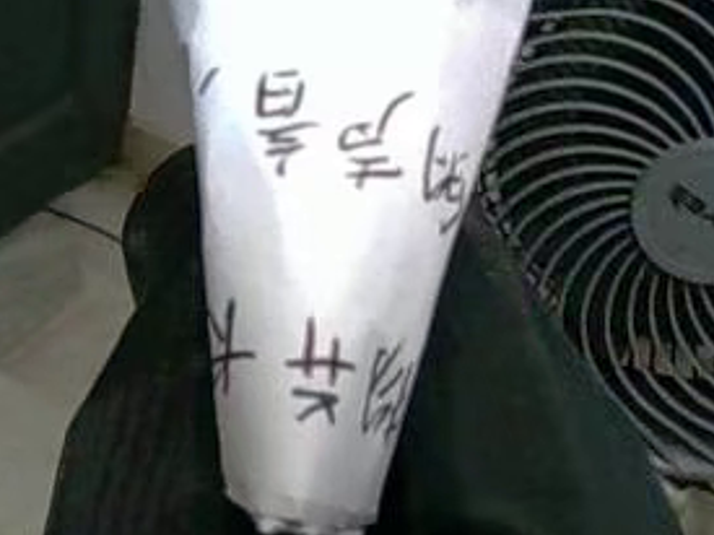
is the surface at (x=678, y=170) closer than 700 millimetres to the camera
Yes.

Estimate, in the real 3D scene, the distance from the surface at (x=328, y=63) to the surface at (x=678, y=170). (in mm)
413

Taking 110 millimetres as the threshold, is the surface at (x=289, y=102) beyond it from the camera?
No.

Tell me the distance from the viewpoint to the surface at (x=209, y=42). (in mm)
61

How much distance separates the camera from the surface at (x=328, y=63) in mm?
59

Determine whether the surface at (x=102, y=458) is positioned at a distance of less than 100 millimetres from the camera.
Yes.

